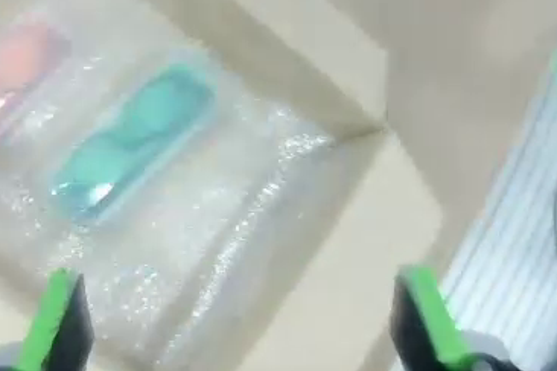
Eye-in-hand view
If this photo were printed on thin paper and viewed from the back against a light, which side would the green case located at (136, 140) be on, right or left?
right

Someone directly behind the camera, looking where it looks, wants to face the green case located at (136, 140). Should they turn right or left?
left

